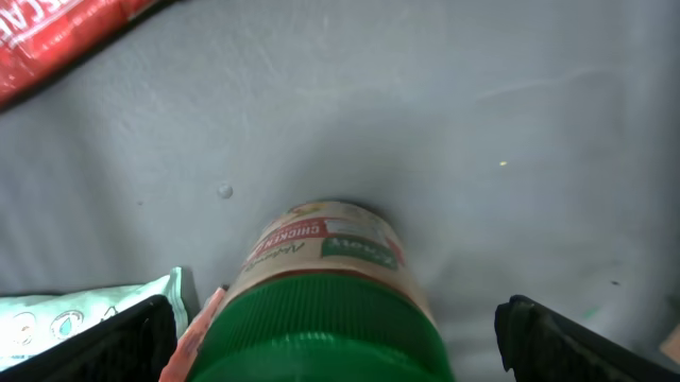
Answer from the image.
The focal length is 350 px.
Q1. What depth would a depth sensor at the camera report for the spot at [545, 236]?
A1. Estimated at 0.147 metres.

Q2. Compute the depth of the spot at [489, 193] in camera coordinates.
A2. Roughly 0.143 metres from the viewpoint.

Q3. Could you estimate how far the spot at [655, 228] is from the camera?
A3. I'd say 0.141 metres.

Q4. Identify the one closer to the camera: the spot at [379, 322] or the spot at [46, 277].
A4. The spot at [379, 322] is closer to the camera.

